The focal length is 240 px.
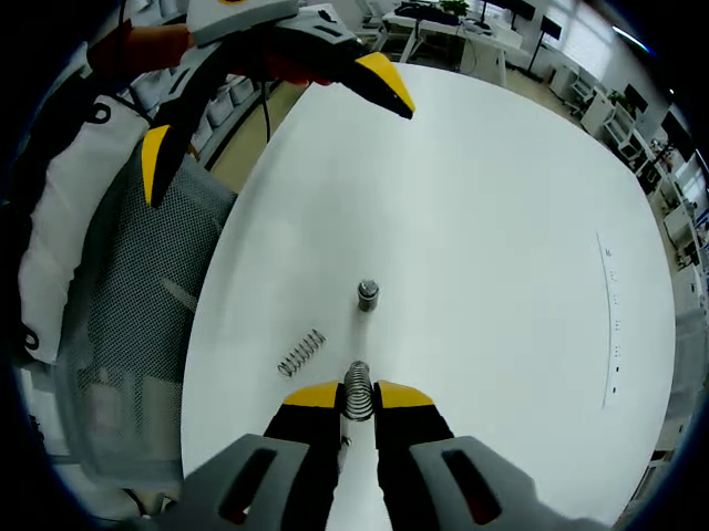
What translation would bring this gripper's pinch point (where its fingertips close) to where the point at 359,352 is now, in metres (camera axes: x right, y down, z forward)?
(-0.004, 0.010, 0.079)

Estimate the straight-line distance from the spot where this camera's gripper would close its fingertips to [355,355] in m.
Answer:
0.080

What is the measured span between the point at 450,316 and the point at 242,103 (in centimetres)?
218.6

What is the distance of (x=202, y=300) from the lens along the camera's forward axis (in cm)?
22.7

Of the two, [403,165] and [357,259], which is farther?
[403,165]

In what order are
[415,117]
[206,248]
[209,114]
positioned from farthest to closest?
[209,114] > [415,117] > [206,248]

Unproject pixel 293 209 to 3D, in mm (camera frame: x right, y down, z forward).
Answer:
(-77, -76, 260)

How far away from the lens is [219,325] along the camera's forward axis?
0.216 metres

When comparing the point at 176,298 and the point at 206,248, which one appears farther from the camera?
the point at 206,248

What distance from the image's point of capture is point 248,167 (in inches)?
52.02

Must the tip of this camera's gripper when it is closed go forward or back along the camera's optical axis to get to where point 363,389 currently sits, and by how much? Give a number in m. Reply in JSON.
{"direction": "back", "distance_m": 0.021}

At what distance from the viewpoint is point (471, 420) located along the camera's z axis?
0.175 metres

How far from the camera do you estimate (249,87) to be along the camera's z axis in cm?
135.7

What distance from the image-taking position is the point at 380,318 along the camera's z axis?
0.215m

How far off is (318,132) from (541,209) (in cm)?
35.4

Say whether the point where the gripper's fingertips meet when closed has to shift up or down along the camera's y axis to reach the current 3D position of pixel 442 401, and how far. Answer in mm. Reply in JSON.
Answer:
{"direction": "down", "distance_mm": 57}

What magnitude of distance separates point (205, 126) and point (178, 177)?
159.2 cm

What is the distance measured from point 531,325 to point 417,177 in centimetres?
22.4

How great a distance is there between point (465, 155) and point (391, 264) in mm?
213

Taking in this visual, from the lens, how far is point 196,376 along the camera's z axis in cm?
19.7

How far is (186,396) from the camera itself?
18.8 centimetres

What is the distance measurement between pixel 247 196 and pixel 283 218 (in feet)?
0.236

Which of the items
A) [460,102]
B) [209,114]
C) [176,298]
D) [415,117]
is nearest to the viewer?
[176,298]

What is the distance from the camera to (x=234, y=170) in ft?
4.340

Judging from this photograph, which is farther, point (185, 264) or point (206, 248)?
point (206, 248)

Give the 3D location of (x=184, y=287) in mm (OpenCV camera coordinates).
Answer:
(-227, 17, 242)

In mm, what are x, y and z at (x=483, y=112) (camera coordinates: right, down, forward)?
(249, -324, 333)
